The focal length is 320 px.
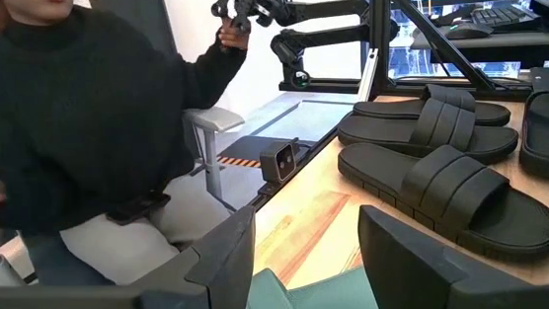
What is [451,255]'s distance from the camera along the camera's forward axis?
69 mm

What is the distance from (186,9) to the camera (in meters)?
2.111

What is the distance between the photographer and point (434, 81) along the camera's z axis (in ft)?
2.382

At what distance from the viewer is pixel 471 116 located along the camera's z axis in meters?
0.459

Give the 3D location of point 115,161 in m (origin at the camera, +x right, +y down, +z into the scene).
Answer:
(-0.291, 0.013, 0.586)

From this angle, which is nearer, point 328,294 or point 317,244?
point 328,294

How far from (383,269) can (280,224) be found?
0.978 feet

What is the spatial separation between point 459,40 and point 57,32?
97.9 centimetres

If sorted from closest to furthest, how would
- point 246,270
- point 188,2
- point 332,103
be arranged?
point 246,270
point 332,103
point 188,2

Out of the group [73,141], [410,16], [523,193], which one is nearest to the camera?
[523,193]

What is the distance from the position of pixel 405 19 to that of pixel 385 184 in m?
0.510

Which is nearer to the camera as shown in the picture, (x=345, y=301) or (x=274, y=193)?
(x=345, y=301)

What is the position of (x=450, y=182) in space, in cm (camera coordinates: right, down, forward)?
(17.3, 2.7, 31.0)

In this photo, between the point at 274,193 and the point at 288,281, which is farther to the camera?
the point at 274,193

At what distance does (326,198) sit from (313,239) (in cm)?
7.8

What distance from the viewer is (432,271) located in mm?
63

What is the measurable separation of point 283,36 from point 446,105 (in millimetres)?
483

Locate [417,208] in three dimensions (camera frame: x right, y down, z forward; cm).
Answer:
(15.2, 5.8, 33.5)

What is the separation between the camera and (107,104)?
0.560m

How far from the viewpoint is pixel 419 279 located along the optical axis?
2.65 inches

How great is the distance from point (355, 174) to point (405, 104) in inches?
9.83

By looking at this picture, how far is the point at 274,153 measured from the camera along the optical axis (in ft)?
1.422

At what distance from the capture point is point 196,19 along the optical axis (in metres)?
2.179
